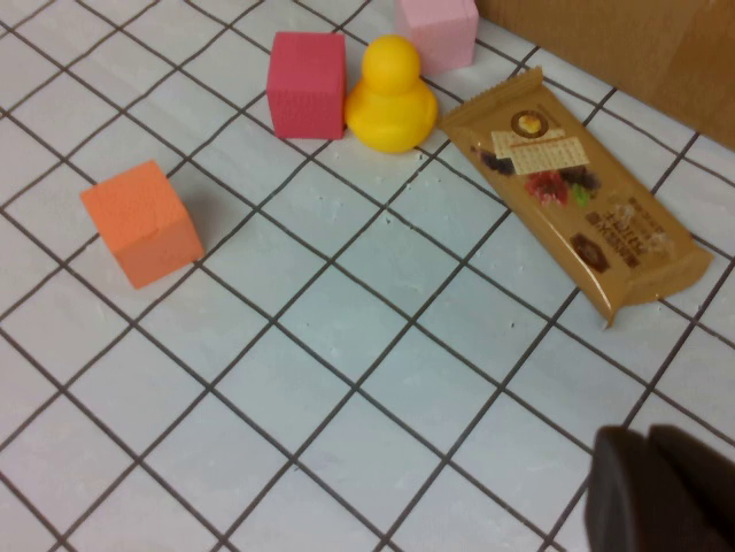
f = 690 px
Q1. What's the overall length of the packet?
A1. 13.3 centimetres

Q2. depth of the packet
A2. 31.1 centimetres

